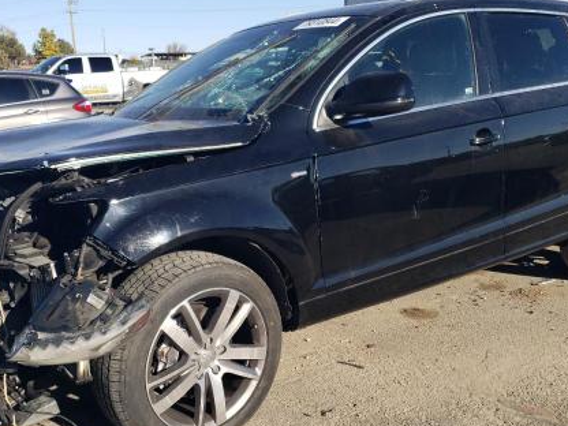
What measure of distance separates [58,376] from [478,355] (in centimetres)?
229

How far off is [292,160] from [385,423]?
130cm

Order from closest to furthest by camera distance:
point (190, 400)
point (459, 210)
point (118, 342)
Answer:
point (118, 342) < point (190, 400) < point (459, 210)

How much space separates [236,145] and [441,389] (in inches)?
64.3

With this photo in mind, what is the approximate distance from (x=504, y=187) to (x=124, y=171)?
2198 mm

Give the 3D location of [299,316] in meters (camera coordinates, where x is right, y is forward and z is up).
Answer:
(0.08, 3.28, -0.50)

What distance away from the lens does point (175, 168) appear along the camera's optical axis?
2880 millimetres

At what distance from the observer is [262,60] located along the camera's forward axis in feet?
12.3

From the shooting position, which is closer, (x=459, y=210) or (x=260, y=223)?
(x=260, y=223)

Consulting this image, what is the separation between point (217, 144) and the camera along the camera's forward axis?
2991 millimetres

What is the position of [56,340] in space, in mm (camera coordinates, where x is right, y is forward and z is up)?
(-850, 2506, -477)

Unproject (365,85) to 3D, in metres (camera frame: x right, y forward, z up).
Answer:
(0.38, 3.17, 0.59)

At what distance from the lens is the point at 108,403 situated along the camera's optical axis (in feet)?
8.86

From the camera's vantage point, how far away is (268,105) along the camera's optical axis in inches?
129

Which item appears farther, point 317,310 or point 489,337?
point 489,337

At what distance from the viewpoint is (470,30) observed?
3956mm

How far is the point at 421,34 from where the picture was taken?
3.74 meters

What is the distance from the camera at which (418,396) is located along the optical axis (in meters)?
3.40

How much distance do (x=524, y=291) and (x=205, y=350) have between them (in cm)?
285

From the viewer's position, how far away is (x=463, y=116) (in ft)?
12.2

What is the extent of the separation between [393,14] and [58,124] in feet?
6.57

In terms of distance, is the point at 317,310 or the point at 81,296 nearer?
the point at 81,296

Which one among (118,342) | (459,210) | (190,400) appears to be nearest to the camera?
(118,342)
